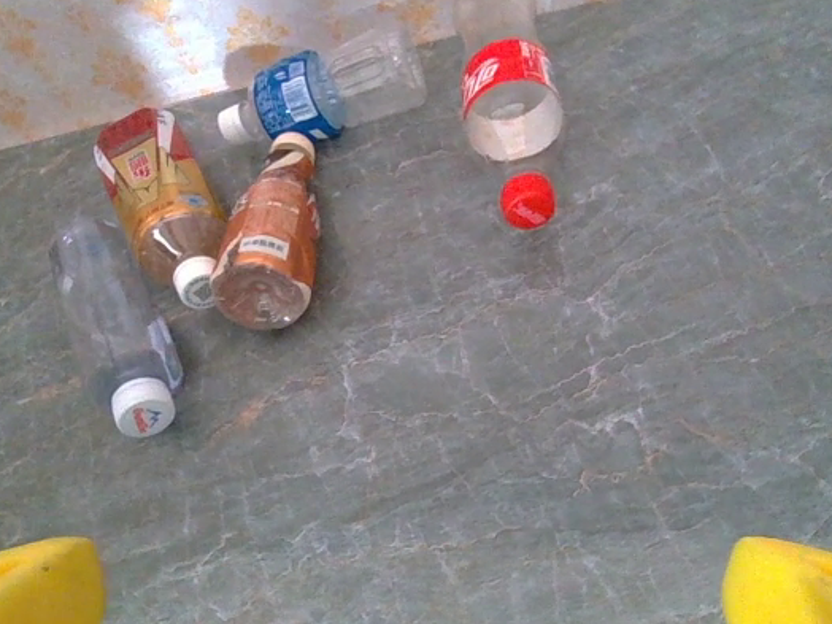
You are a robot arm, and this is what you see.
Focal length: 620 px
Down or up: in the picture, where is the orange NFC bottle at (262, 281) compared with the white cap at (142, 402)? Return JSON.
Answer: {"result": "up"}
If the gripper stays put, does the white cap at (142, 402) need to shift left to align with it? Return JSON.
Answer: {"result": false}
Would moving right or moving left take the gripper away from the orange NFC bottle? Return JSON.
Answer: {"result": "right"}
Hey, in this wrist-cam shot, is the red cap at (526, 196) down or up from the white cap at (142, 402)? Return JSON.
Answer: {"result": "up"}
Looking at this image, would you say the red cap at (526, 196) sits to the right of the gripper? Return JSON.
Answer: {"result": true}
